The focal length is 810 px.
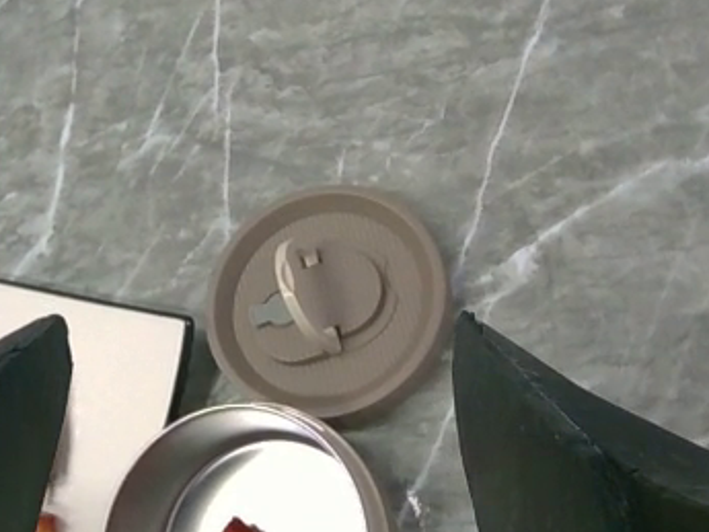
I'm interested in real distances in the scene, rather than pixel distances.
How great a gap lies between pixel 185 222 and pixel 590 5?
24.0 cm

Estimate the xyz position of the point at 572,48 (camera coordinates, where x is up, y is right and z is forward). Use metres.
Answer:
(0.110, 0.109, 0.414)

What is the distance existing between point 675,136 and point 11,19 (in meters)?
0.425

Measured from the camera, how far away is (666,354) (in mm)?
346

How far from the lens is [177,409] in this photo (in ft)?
1.225

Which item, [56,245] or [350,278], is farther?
[56,245]

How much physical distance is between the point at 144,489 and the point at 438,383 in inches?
5.32

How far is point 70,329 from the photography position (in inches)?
15.84

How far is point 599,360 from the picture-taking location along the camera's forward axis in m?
0.352

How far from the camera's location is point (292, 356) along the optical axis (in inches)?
14.47

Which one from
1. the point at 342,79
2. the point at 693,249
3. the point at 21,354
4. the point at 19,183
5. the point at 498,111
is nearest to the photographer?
the point at 21,354

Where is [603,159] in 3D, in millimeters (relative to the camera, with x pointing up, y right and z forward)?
(50, 115, 386)

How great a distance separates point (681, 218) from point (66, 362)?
0.299m

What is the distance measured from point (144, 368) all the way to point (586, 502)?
0.320m

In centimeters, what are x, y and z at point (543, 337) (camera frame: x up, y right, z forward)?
(-3.1, 8.2, 36.1)

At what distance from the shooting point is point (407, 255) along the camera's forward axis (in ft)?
1.255

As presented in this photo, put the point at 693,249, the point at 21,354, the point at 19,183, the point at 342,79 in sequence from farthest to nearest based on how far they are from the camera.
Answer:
the point at 19,183 → the point at 342,79 → the point at 693,249 → the point at 21,354

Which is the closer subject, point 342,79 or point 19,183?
point 342,79

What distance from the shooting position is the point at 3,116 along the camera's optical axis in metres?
0.497

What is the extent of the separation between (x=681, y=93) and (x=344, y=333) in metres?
0.195

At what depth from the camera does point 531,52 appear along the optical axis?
1.374ft

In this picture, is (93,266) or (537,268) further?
(93,266)

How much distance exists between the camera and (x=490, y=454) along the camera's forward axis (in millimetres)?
123
